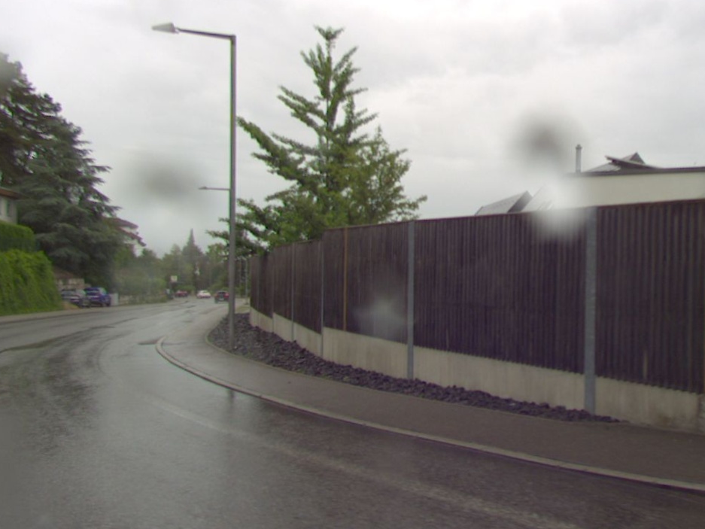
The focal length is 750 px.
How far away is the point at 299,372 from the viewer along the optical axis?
1503 centimetres

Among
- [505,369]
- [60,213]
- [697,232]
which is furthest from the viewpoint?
[60,213]

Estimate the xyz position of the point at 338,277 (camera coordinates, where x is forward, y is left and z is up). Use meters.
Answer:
(14.94, 0.23, -0.25)

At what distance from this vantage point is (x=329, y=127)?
965 inches

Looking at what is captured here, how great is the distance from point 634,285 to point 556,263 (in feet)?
4.14

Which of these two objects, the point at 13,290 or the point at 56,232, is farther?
the point at 56,232

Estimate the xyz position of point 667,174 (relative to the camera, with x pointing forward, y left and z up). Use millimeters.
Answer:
(17058, -7528, 2090)

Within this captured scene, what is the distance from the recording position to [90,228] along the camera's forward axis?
2840 inches

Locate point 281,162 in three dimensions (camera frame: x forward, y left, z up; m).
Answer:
(25.00, 2.20, 3.22)

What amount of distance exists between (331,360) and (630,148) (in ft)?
28.8

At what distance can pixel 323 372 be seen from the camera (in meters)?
14.6

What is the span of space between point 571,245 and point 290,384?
6.23 metres

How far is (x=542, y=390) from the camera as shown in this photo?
9.36 m

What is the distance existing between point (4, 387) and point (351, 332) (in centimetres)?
617

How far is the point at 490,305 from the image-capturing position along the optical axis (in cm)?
1029

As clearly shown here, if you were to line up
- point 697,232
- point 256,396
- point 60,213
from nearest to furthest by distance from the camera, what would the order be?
point 697,232
point 256,396
point 60,213

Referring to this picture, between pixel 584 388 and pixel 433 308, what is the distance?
3.32m

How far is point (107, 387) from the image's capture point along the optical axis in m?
14.4

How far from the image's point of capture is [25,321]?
1854 inches

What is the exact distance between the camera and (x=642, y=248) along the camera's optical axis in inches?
314

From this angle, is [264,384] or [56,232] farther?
[56,232]

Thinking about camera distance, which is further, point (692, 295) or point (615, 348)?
point (615, 348)

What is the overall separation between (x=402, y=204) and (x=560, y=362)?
8293mm
